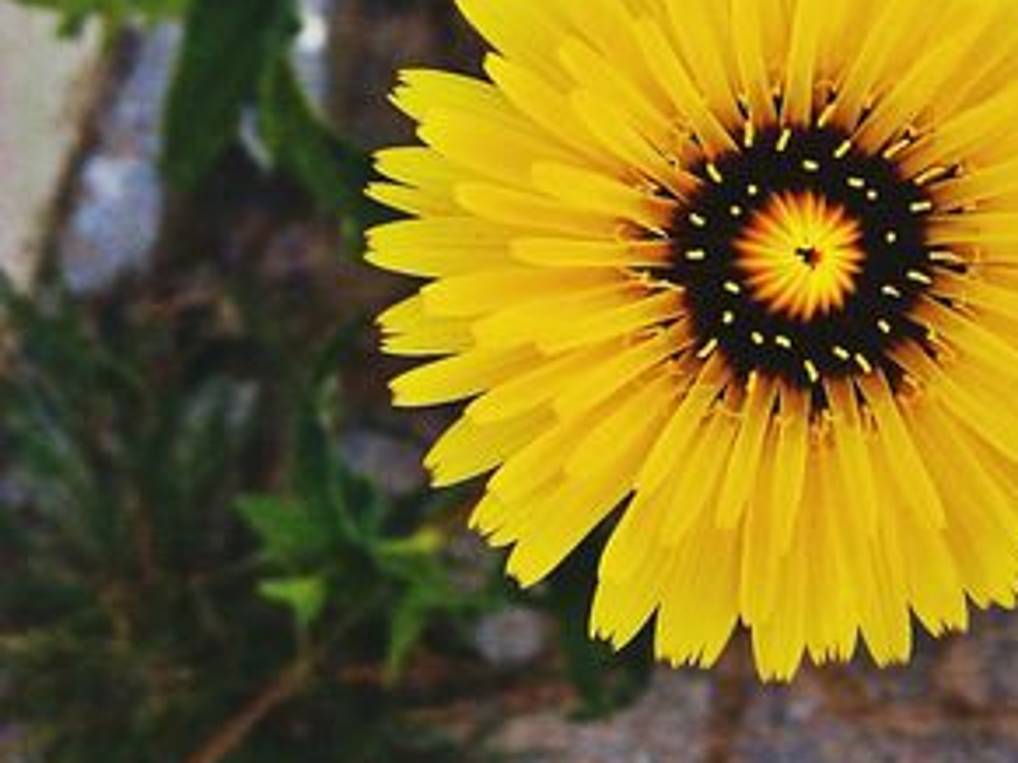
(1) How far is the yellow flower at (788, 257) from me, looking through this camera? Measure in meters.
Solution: 0.170
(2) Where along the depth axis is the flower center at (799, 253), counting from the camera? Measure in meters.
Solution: 0.170
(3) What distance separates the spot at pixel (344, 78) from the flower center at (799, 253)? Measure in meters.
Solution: 0.081
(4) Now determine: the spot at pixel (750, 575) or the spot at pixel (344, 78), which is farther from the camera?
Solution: spot at pixel (344, 78)
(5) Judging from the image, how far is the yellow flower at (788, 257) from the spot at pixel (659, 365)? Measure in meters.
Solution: 0.009
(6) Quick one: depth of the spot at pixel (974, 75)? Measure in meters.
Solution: 0.167
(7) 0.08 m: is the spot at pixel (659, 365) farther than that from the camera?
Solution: Yes
